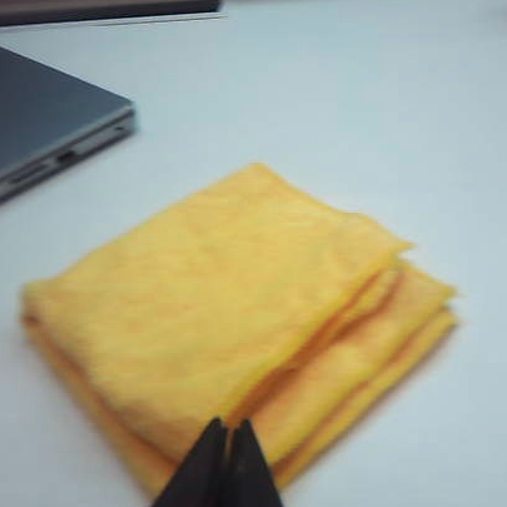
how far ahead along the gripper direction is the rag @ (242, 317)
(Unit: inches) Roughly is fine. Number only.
5
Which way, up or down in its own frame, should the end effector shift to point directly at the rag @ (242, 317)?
down
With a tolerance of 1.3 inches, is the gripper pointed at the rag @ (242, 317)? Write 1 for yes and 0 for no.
0
